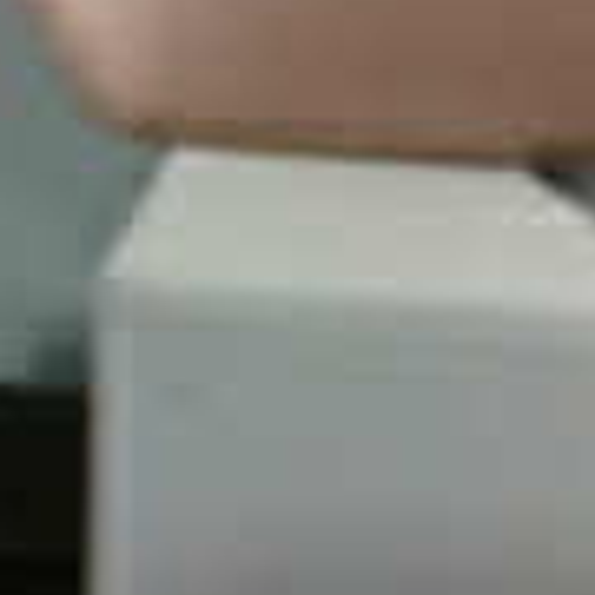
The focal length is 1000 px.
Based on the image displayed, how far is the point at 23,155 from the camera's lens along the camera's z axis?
2.78 inches

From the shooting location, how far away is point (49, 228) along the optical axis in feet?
0.235

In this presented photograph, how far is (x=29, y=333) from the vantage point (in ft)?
0.239

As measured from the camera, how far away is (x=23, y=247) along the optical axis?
72 mm

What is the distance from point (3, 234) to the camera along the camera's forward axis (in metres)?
0.071

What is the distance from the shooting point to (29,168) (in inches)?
2.78

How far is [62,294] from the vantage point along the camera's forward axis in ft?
0.238

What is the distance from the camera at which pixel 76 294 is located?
0.072 metres

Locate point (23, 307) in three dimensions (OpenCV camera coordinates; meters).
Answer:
(-0.020, 0.001, 0.073)

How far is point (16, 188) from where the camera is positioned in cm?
7.1
